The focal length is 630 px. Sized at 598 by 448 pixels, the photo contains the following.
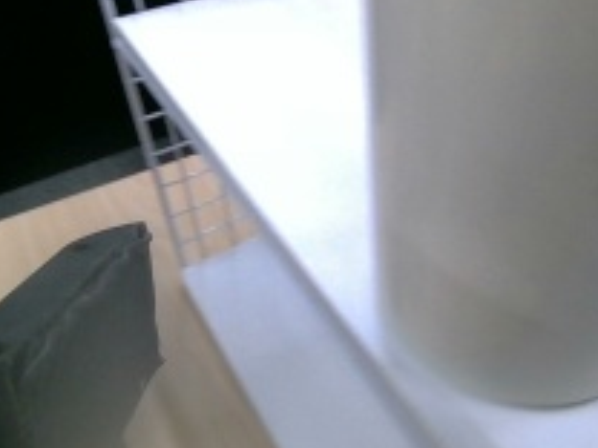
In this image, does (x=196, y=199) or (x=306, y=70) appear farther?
(x=196, y=199)

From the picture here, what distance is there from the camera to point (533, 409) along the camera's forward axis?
0.473 ft

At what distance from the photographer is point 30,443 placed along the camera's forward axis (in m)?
0.070

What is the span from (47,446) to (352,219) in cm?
13.9

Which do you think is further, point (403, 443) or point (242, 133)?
point (403, 443)

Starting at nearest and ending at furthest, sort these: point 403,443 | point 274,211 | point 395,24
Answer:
1. point 395,24
2. point 274,211
3. point 403,443

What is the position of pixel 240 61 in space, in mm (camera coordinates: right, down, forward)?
(-27, -75, 292)

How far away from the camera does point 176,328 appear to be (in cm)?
43.9

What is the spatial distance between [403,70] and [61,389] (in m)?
0.081

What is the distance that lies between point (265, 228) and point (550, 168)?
0.115 meters

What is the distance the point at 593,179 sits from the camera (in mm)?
107

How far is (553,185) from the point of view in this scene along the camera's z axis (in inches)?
4.30

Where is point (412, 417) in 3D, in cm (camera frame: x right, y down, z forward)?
(2.8, 4.7, 14.9)

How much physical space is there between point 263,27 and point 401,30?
0.217 meters

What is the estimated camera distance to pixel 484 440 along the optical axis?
0.457 ft

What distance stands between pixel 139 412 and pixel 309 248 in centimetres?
24.8

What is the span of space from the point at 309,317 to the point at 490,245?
305mm

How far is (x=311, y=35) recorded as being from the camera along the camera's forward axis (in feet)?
1.009

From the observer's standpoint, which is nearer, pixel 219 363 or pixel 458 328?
pixel 458 328

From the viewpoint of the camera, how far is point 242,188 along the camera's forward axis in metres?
0.218

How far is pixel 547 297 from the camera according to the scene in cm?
12.4

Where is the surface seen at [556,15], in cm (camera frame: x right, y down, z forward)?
(4.0, -3.2, 9.3)

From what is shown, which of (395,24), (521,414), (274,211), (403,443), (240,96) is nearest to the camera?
(395,24)
